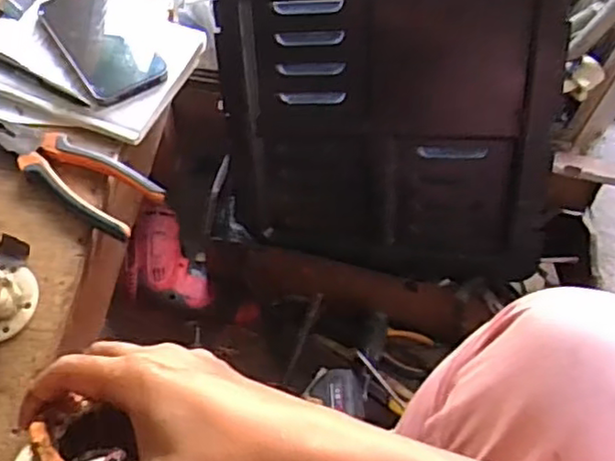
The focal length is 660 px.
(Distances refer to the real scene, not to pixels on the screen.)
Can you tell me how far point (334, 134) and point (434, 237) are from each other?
0.167 metres

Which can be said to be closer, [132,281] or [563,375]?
[563,375]

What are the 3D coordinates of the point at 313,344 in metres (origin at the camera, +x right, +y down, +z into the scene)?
(0.006, 0.138, 0.817)

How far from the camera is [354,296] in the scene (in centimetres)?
81.7

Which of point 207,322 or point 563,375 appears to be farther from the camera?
point 207,322

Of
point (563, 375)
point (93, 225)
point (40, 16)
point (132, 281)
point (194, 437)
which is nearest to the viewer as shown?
point (194, 437)

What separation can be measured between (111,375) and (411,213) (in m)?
0.503

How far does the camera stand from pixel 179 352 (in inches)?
13.07

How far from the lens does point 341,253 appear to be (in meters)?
0.796

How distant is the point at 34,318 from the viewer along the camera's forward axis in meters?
0.515

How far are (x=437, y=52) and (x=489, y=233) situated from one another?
0.216 meters

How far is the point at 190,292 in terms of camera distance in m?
0.830

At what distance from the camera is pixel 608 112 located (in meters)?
0.756

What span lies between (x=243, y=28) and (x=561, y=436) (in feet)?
1.569

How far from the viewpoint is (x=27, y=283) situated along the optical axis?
1.721ft

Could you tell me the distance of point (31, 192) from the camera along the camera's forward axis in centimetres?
56.6

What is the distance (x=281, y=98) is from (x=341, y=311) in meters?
0.278

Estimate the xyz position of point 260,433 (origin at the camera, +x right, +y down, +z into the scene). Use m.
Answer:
(-0.021, 0.087, 0.288)

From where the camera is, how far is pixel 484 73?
25.85 inches

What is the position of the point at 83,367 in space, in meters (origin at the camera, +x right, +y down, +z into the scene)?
(-0.106, 0.065, 0.308)

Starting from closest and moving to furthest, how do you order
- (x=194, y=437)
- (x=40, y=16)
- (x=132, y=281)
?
(x=194, y=437), (x=40, y=16), (x=132, y=281)

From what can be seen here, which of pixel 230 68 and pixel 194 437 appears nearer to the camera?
pixel 194 437

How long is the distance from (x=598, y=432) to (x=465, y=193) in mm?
383
